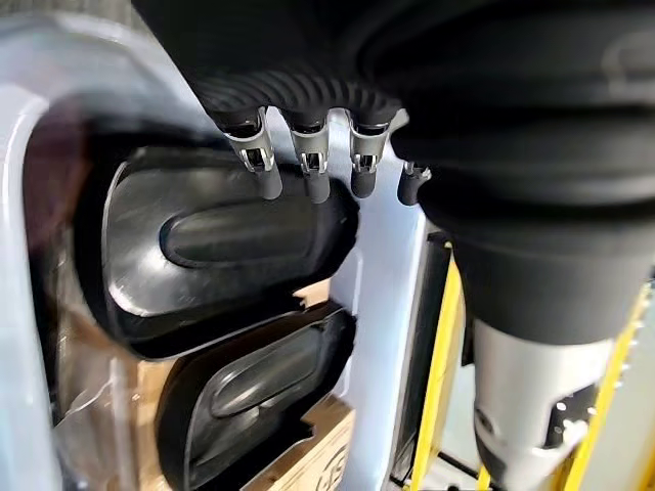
Q: depth check: the surface at column 548, row 426 vs the surface at column 174, row 205, which is farther
A: The surface at column 174, row 205
Q: Estimate how far the surface at column 488, row 367 lies from the surface at column 174, row 205 in the physical scene.
A: ~218 millimetres
Q: the camera and the surface at column 246, row 173 more than 470 millimetres apart?
A: No
Q: How far away does the surface at column 245, row 447 sit from the point where this was shot?
A: ~313 millimetres
Q: What's the distance to the surface at column 488, row 367 from the camera position?
A: ~67 millimetres
Q: Now determine: the surface at column 134, row 227 or the surface at column 146, row 386, which is farther from the camera?
A: The surface at column 146, row 386
Q: If I drew a straight line from the surface at column 548, row 426 to the surface at column 134, row 227, how long would it be?
A: ~224 millimetres
Q: How far is it from the surface at column 246, row 173 over to the surface at column 146, row 386?
A: ~178 millimetres
